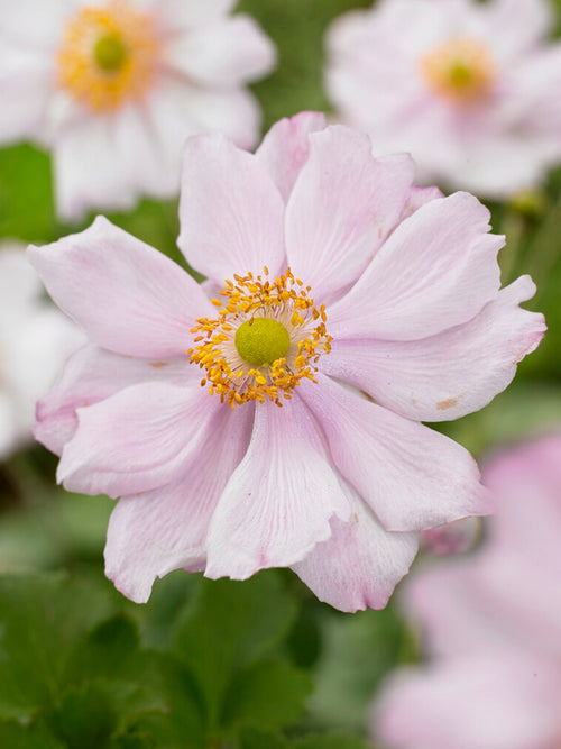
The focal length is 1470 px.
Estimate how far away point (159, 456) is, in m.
0.199
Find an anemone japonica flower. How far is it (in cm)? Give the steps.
Location: (285, 364)
Endpoints: (106, 548), (474, 198)
Span in the image = sqrt((474 - 106)^2 + (548 - 198)^2) = 508 px
True span: about 6.9 cm
Depth = focal length * true span / span in the image = 1470 * 6.9 / 508 = 20.0 cm
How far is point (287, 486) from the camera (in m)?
0.197
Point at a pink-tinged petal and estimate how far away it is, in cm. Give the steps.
Location: (444, 362)
Endpoints: (323, 371), (543, 330)
Span in the image = sqrt((543 - 323)^2 + (371 - 330)^2) = 224 px
True span: about 2.9 cm
Depth = focal length * true span / span in the image = 1470 * 2.9 / 224 = 19.0 cm
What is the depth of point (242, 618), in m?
0.232
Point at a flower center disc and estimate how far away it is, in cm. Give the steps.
Location: (260, 339)
Endpoints: (209, 386), (310, 290)
Span in the image = sqrt((310 - 209)^2 + (386 - 290)^2) = 139 px
True span: about 2.0 cm
Depth = focal length * true span / span in the image = 1470 * 2.0 / 139 = 21.2 cm
